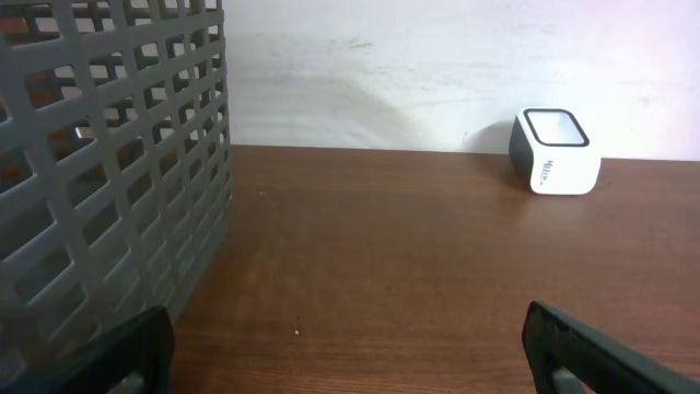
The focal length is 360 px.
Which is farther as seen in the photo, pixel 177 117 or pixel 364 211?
pixel 364 211

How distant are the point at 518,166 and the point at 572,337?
509 millimetres

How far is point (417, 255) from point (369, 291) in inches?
2.98

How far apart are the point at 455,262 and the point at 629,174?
0.39 m

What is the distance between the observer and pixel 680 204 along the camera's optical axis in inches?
18.96

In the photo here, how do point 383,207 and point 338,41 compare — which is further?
point 338,41

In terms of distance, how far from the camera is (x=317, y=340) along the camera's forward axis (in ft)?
0.96

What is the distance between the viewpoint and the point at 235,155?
2.008 feet

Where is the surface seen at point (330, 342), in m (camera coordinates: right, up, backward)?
(-0.017, -0.118, -0.292)

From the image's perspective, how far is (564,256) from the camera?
0.39 m

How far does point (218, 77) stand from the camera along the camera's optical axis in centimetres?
30.8

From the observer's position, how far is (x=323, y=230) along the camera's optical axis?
425 millimetres

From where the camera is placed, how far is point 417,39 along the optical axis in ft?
1.78

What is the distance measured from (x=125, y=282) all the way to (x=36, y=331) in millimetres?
59

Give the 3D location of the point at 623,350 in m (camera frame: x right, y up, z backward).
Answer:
(0.053, -0.030, -0.069)

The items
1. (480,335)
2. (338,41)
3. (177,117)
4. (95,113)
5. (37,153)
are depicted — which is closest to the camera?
(37,153)

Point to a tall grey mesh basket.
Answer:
[108, 164]

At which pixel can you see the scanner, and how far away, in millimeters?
(556, 151), 475 millimeters

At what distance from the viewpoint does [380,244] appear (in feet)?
1.32
